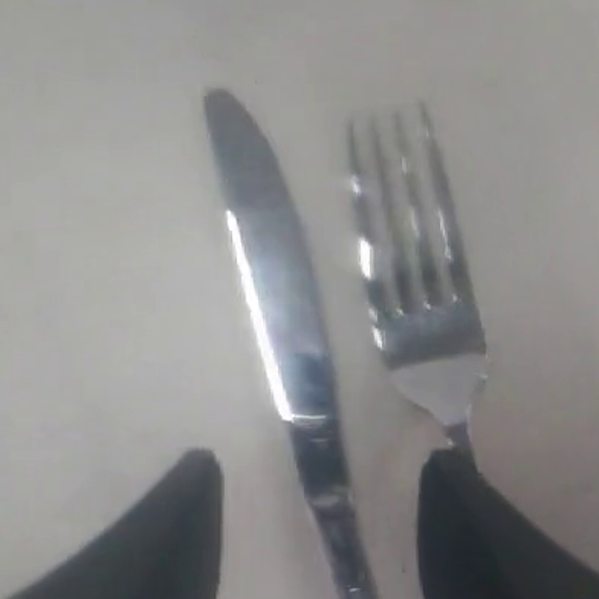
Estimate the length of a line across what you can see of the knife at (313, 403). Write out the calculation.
Physical size ≈ 1.6 cm
Endpoints: (278, 413), (337, 398)
Size in the image = √((337 − 278)² + (413 − 398)²) = 61 px
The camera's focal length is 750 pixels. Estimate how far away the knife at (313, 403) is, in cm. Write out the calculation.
Distance = focal length × physical size / size in the image = 750 × 1.6 / 61 = 19.7 cm
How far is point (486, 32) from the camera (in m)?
0.193
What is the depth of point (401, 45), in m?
0.196
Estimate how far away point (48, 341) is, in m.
0.203
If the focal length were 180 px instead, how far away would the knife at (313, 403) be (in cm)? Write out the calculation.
Distance = focal length × physical size / size in the image = 180 × 1.6 / 61 = 4.7 cm
